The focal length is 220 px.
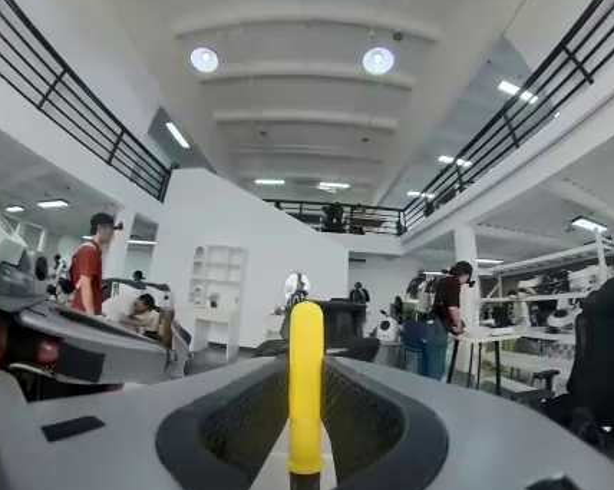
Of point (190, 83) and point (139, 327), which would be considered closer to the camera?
point (139, 327)

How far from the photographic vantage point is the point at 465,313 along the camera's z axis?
260.7 centimetres

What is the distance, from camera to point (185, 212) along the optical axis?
402.3 centimetres

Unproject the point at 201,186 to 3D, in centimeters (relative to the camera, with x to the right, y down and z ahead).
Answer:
(-217.8, -121.2, 414.5)

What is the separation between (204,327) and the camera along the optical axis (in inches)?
136.06

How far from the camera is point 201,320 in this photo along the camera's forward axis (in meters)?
3.39

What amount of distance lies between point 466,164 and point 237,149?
20.012ft

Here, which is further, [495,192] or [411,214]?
[411,214]

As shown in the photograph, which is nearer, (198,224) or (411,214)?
(198,224)

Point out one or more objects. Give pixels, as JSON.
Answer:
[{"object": "yellow-handled screwdriver", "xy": [306, 386]}]

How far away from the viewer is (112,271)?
2.87m

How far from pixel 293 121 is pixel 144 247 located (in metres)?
5.13

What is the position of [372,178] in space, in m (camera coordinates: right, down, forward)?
(2.228, -2.298, 7.064)

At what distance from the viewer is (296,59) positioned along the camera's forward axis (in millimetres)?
3792

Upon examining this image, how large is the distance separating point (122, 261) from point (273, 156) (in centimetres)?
516.7

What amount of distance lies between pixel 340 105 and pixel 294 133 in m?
1.52

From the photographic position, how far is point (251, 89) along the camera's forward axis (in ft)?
14.73

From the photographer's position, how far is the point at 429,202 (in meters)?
4.26
